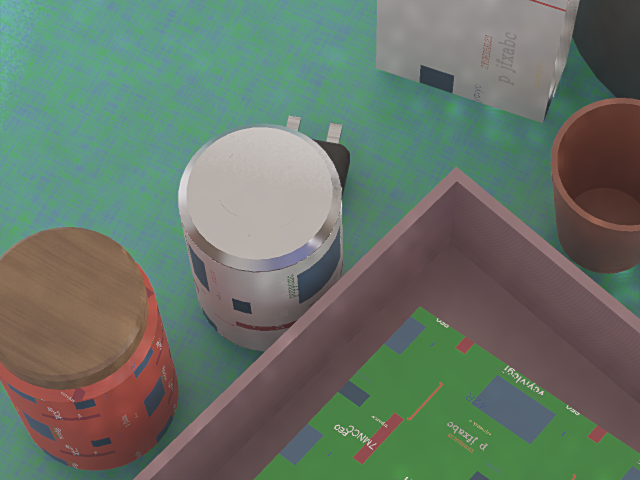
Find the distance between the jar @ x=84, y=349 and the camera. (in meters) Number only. 0.76
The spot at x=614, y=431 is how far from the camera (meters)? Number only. 0.87
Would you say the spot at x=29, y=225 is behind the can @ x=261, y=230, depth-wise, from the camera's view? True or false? True.
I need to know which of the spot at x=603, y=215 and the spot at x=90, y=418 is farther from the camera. spot at x=603, y=215
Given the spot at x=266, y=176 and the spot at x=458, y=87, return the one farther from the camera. spot at x=458, y=87
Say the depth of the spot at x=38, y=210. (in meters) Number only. 0.93
